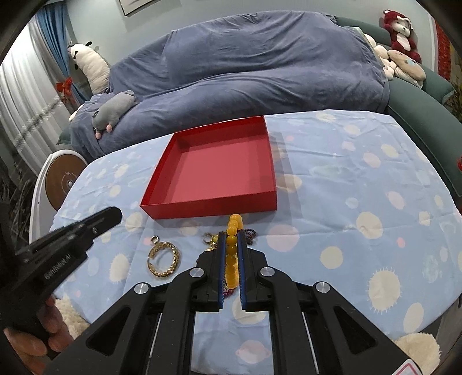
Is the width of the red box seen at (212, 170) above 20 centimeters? Yes.
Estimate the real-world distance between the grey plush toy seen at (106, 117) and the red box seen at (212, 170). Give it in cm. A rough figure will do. 113 centimeters.
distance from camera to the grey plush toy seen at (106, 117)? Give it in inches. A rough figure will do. 37 inches.
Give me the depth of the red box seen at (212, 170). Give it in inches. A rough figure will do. 15 inches.
